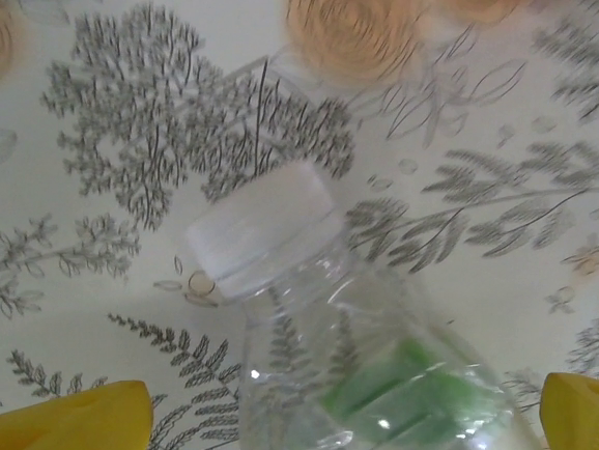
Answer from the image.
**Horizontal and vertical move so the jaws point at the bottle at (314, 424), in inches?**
0.3 in left and 1.0 in down

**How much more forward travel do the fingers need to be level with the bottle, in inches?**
0.5 in

